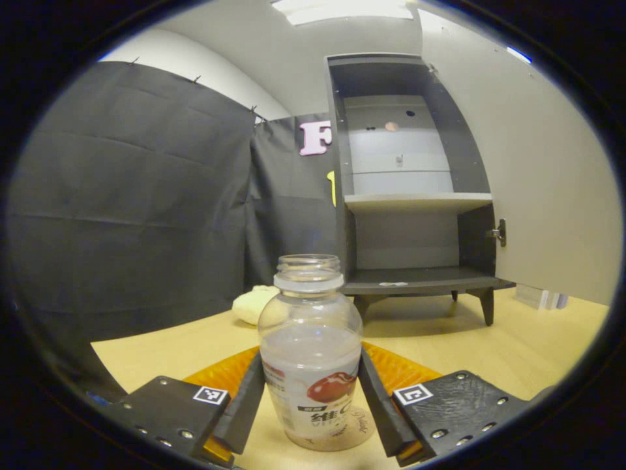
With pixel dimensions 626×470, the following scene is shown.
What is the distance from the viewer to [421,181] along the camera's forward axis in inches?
25.00

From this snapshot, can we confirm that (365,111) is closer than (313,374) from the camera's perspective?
No

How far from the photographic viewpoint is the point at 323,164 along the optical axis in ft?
3.888

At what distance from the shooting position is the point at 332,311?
108 mm

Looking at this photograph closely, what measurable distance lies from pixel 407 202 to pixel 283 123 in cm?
130.3

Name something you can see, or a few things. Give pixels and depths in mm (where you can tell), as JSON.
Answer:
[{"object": "bottle", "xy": [311, 352], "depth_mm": 93}, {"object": "dark cabinet", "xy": [411, 195], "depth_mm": 387}, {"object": "cabinet door", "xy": [541, 170]}]

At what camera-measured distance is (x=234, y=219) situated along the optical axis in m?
1.086

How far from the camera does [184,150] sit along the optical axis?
33.64 inches

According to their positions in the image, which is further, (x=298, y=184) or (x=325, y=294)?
(x=298, y=184)

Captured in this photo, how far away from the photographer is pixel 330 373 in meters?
0.089

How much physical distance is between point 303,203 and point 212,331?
85.4 cm

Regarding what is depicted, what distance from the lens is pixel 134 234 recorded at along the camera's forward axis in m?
0.663

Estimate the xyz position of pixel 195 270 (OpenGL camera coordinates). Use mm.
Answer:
(-571, -194, -884)

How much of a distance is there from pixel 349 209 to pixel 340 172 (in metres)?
0.116

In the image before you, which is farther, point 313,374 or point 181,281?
point 181,281

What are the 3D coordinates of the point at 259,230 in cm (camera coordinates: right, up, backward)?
(-29.8, 3.1, -112.8)

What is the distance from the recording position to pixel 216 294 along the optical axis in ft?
3.127

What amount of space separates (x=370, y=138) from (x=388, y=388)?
828 mm
